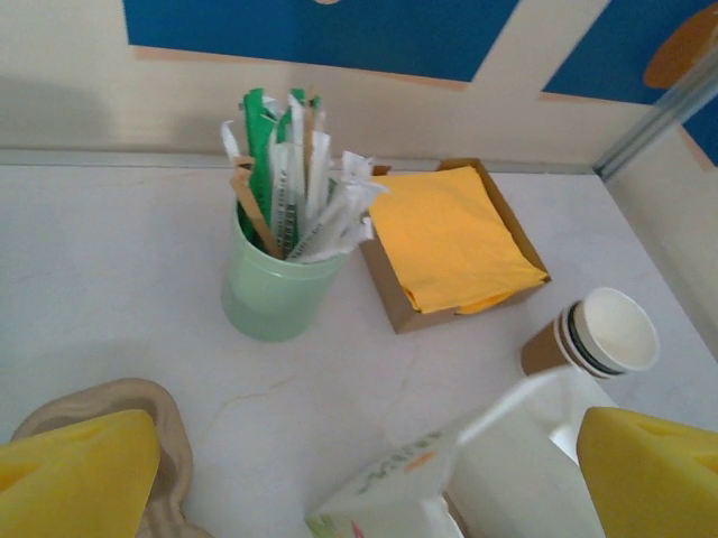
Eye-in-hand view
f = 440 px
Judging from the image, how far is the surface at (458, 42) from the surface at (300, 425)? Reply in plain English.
My estimate is 47.7 centimeters.
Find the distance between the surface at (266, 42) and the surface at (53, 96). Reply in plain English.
23.3 centimeters
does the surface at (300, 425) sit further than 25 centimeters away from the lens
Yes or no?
yes
